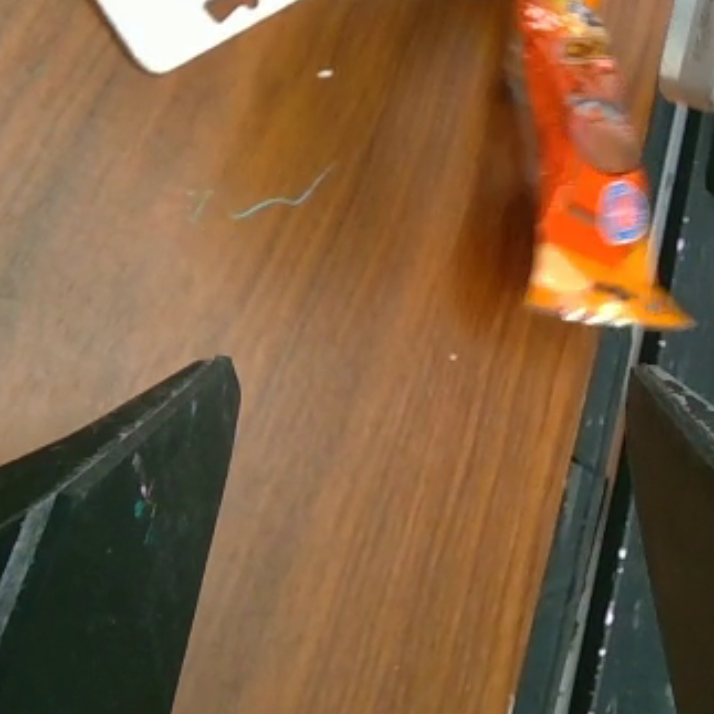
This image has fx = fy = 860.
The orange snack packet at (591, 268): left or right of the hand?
Right.
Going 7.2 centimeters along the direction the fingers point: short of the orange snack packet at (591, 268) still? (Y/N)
Y.
